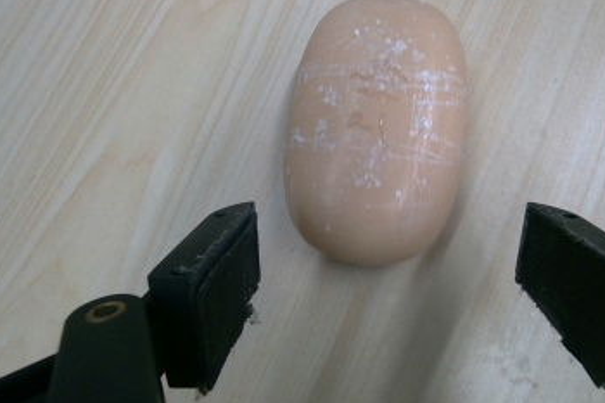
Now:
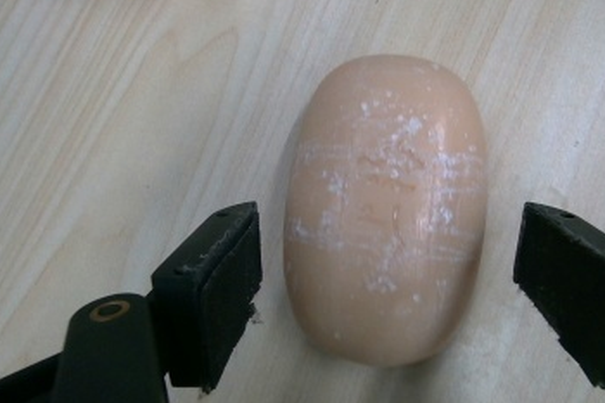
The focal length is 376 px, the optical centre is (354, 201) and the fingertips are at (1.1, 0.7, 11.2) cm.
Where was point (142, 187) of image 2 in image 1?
[163, 118]
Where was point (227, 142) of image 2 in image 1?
[239, 81]
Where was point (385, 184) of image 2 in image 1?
[373, 95]
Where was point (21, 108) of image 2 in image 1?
[63, 52]
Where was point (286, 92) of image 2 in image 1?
[292, 37]
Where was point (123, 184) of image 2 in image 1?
[147, 116]
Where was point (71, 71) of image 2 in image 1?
[107, 21]
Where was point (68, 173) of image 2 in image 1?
[100, 107]
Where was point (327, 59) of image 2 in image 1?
[329, 6]
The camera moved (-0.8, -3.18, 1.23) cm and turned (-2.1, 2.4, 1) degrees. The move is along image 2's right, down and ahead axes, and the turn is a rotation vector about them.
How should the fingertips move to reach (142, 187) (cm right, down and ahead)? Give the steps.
Same point in image 1: (163, 118)
Lens distortion: small
Corrected for the turn = (163, 118) rotated by (2.1, -2.4, -1) degrees = (139, 105)
Disparity in y = 105 - 187 = -82 px
Pixels from centre = 105 - 201 = -96 px
Depth = (focal length · move down - pixels from centre · move ahead) / disparity = (376 · (-3.18) - (-96) · 1.23) / (-82) = (-1195.68 - (-118.08)) / (-82) = -1077.6 / (-82) = 13.1 cm
Right of the camera = (x - centre x) · depth / focal length = (142 - 354) · 13.1 / 376 = -7.4 cm
Down from the camera = (y - centre y) · depth / focal length = (187 - 201) · 13.1 / 376 = -0.5 cm
From the fingertips = (right, down, depth) - fingertips = (-7.4, -0.5, 13.1) - (1.1, 0.7, 11.2) = (-8.5, -1.2, 1.9) cm
If I closed now, would that point be between the fingertips? no
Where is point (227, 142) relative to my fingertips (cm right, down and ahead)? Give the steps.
Same point in image 1: (239, 81)
Lens distortion: small
Corrected for the turn = (239, 81) rotated by (2.1, -2.4, -1) degrees = (218, 66)
Disparity in y = 66 - 142 = -76 px
Pixels from centre = 66 - 201 = -135 px
Depth = (focal length · move down - pixels from centre · move ahead) / disparity = (376 · (-3.18) - (-135) · 1.23) / (-76) = (-1195.68 - (-166.05)) / (-76) = -1029.63 / (-76) = 13.5 cm
Right of the camera = (x - centre x) · depth / focal length = (227 - 354) · 13.5 / 376 = -4.6 cm
Down from the camera = (y - centre y) · depth / focal length = (142 - 201) · 13.5 / 376 = -2.1 cm
From the fingertips = (right, down, depth) - fingertips = (-4.6, -2.1, 13.5) - (1.1, 0.7, 11.2) = (-5.7, -2.8, 2.3) cm
If I closed now, would that point be between the fingertips? no
